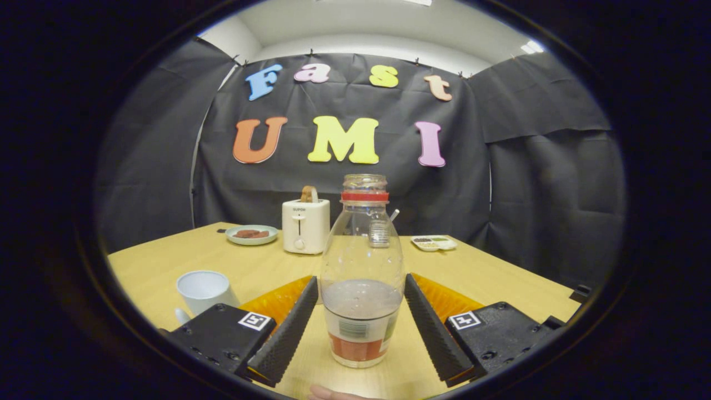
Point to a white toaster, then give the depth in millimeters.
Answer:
(305, 225), 458 millimeters

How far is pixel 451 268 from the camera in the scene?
0.379 meters

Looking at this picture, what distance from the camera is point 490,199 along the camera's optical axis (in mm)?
904

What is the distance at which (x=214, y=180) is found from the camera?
756mm

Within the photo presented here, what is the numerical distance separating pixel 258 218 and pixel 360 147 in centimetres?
63.8

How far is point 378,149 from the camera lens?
84.3 cm

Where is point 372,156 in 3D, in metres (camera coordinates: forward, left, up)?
(0.840, -0.059, 0.275)

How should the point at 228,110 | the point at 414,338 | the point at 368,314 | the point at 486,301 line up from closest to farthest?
the point at 368,314
the point at 414,338
the point at 486,301
the point at 228,110

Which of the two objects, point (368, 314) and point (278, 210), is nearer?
point (368, 314)

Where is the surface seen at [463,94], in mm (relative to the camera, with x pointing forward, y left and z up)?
(884, -723, 901)

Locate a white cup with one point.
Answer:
(204, 291)

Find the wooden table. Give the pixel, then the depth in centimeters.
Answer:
(489, 272), 33.6 centimeters

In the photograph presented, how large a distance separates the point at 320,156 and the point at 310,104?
37.0 centimetres

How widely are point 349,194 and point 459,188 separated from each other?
37.28 inches

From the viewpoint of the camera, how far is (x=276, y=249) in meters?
0.462

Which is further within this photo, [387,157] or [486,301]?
[387,157]

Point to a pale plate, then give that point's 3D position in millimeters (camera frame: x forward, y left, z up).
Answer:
(252, 241), at (457, 316, -119)

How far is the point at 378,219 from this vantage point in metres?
0.129

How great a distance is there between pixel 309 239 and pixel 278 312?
0.386m

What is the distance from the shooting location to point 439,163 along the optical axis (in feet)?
2.853

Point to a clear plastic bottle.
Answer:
[362, 266]

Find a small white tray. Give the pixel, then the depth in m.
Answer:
(434, 243), 0.560 m

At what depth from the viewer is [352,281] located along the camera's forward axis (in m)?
0.117
